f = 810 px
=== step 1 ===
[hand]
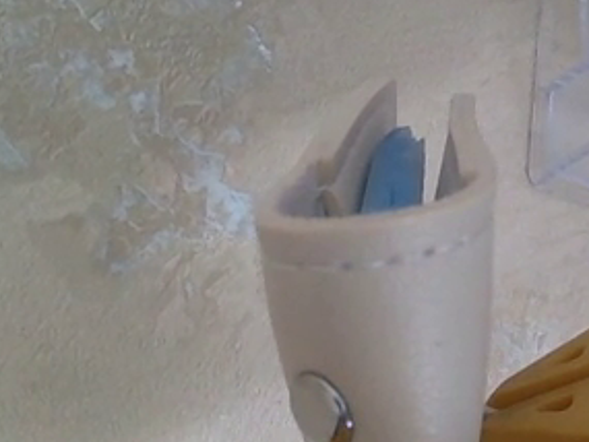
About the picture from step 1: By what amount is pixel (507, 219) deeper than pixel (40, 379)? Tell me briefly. Roughly 3.0 in farther from the camera.
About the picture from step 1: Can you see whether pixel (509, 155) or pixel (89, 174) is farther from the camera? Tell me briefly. That would be pixel (509, 155).
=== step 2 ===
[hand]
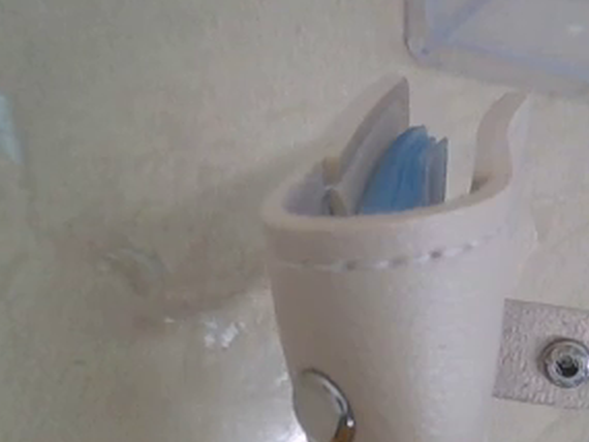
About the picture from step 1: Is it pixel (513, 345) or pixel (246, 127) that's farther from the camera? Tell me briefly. My answer is pixel (513, 345).
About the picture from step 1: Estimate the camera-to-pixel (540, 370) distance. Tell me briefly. 4.5 in or so.
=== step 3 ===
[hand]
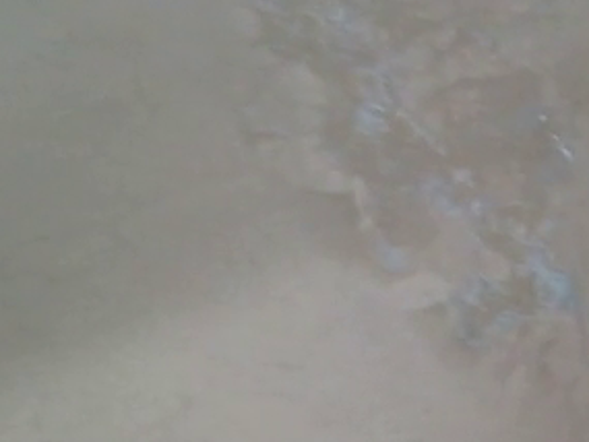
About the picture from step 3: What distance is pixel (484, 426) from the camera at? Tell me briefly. That's 8.5 in.
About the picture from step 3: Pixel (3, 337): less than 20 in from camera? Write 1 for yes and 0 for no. 1
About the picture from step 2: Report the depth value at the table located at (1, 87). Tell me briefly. 6.5 in or so.
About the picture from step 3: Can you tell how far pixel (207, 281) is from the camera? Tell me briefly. Close to 8.1 in.
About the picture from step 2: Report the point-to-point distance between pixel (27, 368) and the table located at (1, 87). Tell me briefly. approx 2.1 in
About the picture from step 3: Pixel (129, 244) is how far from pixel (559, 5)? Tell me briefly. Straight line: 6.1 in.
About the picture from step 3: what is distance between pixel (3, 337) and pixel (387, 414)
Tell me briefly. 3.8 in
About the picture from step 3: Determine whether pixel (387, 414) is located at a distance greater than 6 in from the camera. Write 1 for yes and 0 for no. 1
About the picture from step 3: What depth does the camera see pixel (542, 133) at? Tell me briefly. Roughly 9.6 in.
